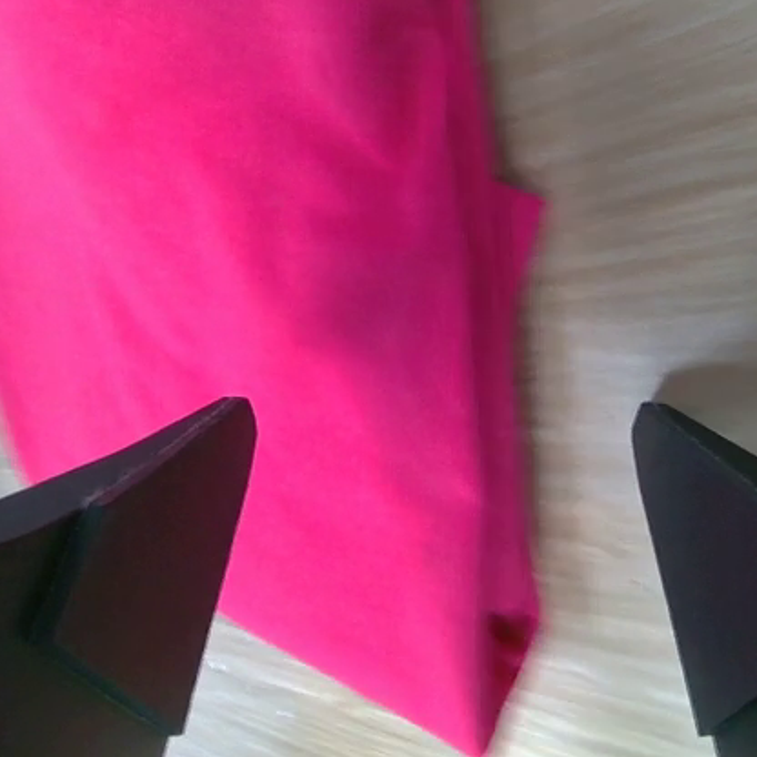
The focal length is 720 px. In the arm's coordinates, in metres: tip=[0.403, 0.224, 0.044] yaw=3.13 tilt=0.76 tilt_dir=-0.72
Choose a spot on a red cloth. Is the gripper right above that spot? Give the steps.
Red cloth: pixel (193, 130)
Spot straight below the gripper: (463, 408)
Offset right in the picture ~ -0.073 m
Offset up in the picture ~ 0.054 m
Picture right, in the arm's axes = (cos(yaw), sin(yaw)) = (cos(3.13), sin(3.13)) = (-1.000, 0.012)
Picture up, in the arm's axes = (-sin(yaw), cos(yaw)) = (-0.012, -1.000)
Move = offset right * picture right + offset up * picture up = -0.073 * (-1.000, 0.012) + 0.054 * (-0.012, -1.000) = (0.072, -0.055) m
New position = tip + move = (0.403, 0.224) + (0.072, -0.055) = (0.475, 0.169) m
Distance to move = sqrt(0.072**2 + (-0.055)**2) = 0.091 m
Lined up (within 0.02 m)? 0.091 >= 0.02, so no
